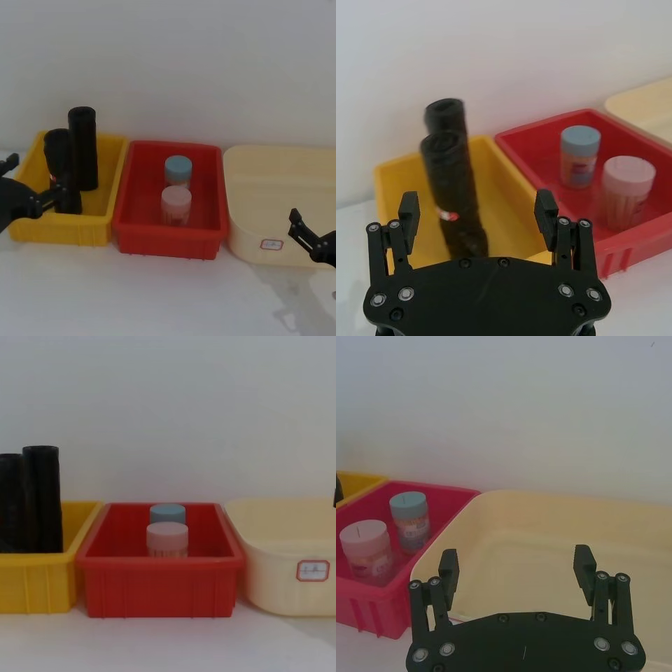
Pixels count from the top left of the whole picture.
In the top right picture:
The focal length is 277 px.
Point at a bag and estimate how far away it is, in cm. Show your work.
Pixel: (454, 199)
Edge pixels: (434, 199), (475, 191)
Apparent span = sqrt((475 - 434)^2 + (199 - 191)^2) = 42 px
Real span ≈ 4.2 cm
Distance = focal length * real span / apparent span = 277 * 4.2 / 42 = 27.7 cm
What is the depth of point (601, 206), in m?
0.341
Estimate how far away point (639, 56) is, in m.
0.481
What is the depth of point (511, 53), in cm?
40.4
